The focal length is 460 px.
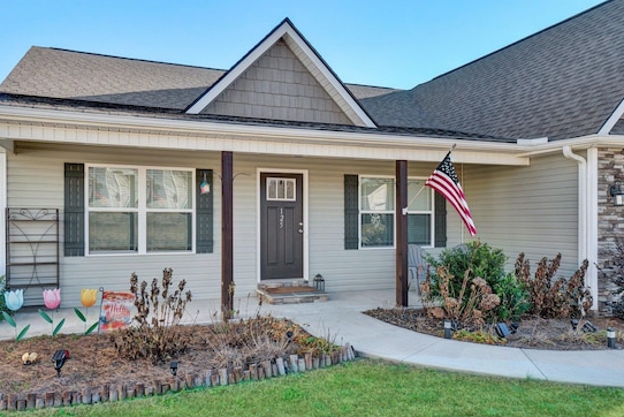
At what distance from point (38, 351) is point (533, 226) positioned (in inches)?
304

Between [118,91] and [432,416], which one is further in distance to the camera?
[118,91]

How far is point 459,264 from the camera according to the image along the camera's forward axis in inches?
252

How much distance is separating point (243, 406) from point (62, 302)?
4.80 meters

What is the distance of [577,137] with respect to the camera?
7183 millimetres

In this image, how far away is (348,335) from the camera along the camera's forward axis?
5402 mm

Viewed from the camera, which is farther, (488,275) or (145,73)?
(145,73)

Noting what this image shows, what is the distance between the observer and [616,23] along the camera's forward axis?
9.30 metres

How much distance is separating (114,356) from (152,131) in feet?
9.32

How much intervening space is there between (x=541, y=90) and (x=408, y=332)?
20.5 feet

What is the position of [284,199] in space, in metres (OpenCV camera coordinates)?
(-0.50, -0.16, 8.37)

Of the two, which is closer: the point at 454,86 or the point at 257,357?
the point at 257,357

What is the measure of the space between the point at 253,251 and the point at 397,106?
18.8 ft

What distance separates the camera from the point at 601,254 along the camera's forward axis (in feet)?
23.4

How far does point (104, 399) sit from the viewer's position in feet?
11.6

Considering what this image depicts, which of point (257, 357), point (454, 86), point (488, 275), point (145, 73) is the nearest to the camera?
point (257, 357)

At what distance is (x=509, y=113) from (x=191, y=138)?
6.57 m

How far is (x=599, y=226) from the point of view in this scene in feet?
23.4

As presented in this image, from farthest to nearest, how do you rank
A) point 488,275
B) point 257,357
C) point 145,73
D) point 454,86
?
point 454,86, point 145,73, point 488,275, point 257,357

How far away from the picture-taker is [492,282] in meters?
6.22

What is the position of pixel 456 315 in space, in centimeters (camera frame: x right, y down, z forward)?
(184, 136, 590)

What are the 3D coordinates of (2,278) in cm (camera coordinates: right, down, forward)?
(-442, 99, 634)

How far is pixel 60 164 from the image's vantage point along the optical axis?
6.92m
